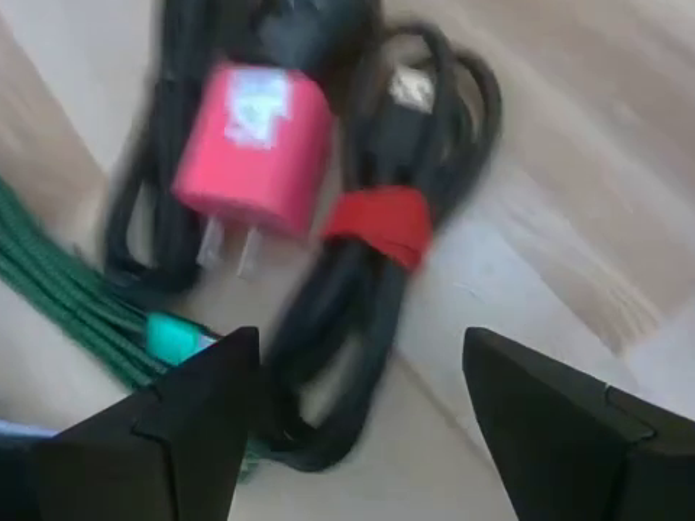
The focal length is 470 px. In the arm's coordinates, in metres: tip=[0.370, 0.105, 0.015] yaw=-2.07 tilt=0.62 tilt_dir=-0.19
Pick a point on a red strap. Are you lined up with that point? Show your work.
Red strap: pixel (375, 225)
Where the gripper would land, going straight down: (368, 344)
Error right in the image ~ 0.002 m
Error up in the image ~ 0.030 m
Image right, in the arm's axes = (cos(yaw), sin(yaw)) = (cos(-2.07), sin(-2.07)) = (-0.479, -0.878)
Image up, in the arm's axes = (-sin(yaw), cos(yaw)) = (0.878, -0.479)
Move = error right * image right + error up * image up = 0.002 * (-0.479, -0.878) + 0.030 * (0.878, -0.479) = (0.025, -0.016) m
Goal = tip + move = (0.370, 0.105) + (0.025, -0.016) = (0.395, 0.089) m
Distance to move = sqrt(0.025**2 + (-0.016)**2) = 0.030 m
Lined up (within 0.02 m)? 0.030 >= 0.02, so no
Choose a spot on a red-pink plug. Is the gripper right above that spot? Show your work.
Red-pink plug: pixel (252, 130)
Where the gripper would land, going straight down: (368, 344)
Error right in the image ~ -0.028 m
Error up in the image ~ 0.055 m
Image right, in the arm's axes = (cos(yaw), sin(yaw)) = (cos(-2.07), sin(-2.07)) = (-0.479, -0.878)
Image up, in the arm's axes = (-sin(yaw), cos(yaw)) = (0.878, -0.479)
Move = error right * image right + error up * image up = -0.028 * (-0.479, -0.878) + 0.055 * (0.878, -0.479) = (0.062, -0.002) m
Goal = tip + move = (0.370, 0.105) + (0.062, -0.002) = (0.432, 0.103) m
Distance to move = sqrt(0.062**2 + (-0.002)**2) = 0.062 m
Lined up (within 0.02 m)? 0.062 >= 0.02, so no
